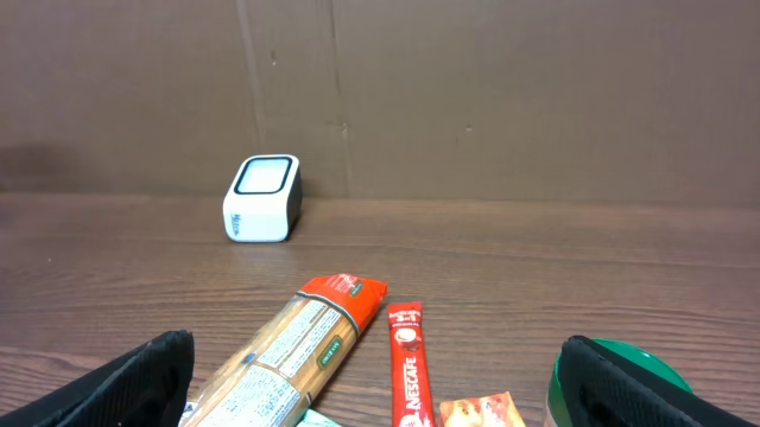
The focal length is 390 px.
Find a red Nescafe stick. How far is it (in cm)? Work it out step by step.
Pixel: (409, 368)
Edges: (392, 365), (425, 364)
Apparent size = √((425 - 392)² + (365 - 364)²) = 33 px
Actual size ≈ 2.7 cm
Depth = focal length · actual size / apparent size = 390 · 2.7 / 33 = 31.9 cm
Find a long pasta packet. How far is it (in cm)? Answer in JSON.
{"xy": [292, 354], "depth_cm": 29.1}
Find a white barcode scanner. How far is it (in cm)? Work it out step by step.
Pixel: (263, 197)
Edges: (225, 198), (302, 198)
Apparent size = 302 - 225 = 77 px
Actual size ≈ 10.7 cm
Depth = focal length · actual size / apparent size = 390 · 10.7 / 77 = 54.2 cm
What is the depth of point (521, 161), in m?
0.579
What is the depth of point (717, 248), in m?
0.453
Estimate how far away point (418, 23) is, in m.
0.528
